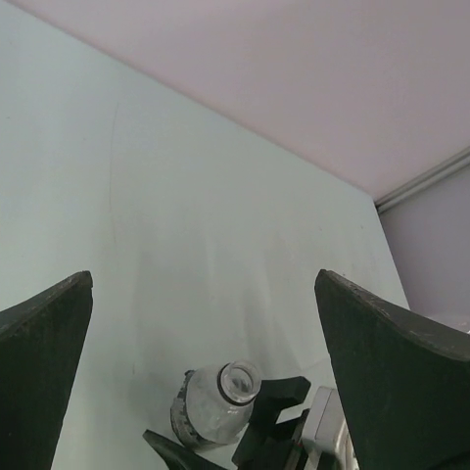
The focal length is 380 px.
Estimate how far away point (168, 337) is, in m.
0.42
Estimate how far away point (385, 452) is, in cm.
9.2
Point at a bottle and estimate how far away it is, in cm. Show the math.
Position in the image: (211, 406)
Edge pixels: (209, 367), (224, 443)
Span in pixels = √((224 - 209)² + (443 - 367)²) = 77 px
True span ≈ 5.9 cm
Distance = focal length · true span / span in pixels = 380 · 5.9 / 77 = 29.1 cm
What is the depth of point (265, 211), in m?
0.65
